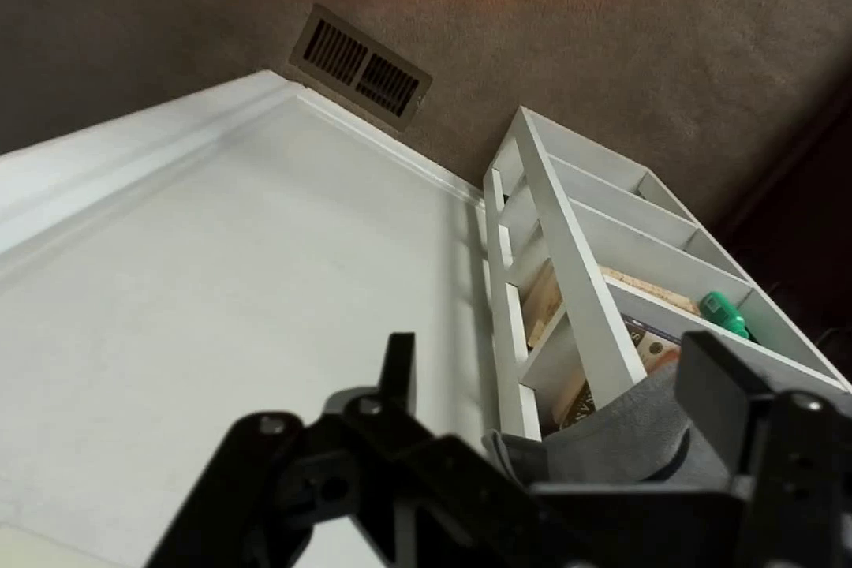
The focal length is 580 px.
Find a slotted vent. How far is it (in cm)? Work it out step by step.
Pixel: (355, 65)
Edge pixels: (302, 32), (417, 106)
Size in pixels = √((417 − 302)² + (106 − 32)²) = 137 px
Real size ≈ 28.6 cm
Depth = focal length × real size ÷ size in pixels = 580 × 28.6 ÷ 137 = 121.1 cm
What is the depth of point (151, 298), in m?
0.49
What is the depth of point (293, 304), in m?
0.60
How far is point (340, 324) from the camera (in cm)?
61.6
